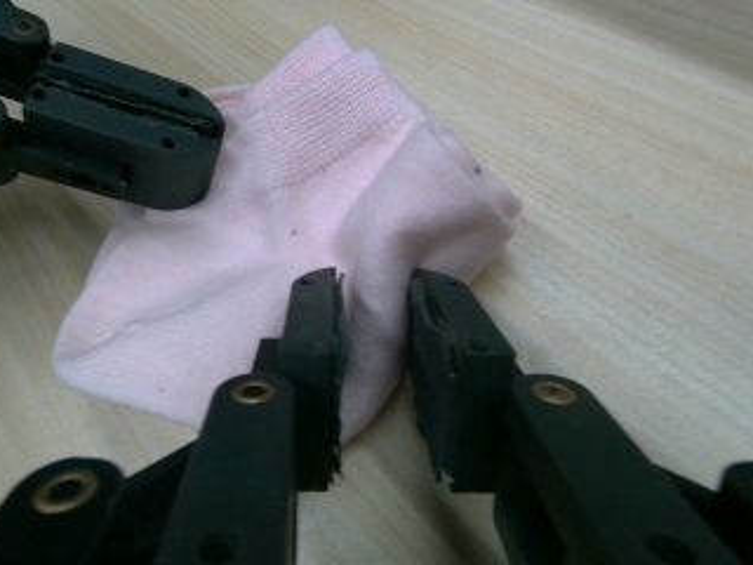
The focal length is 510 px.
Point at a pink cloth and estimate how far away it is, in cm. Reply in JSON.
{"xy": [351, 189], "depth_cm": 10.2}
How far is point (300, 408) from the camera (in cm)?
7.0
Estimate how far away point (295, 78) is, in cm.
10.7
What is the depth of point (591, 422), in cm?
6.0
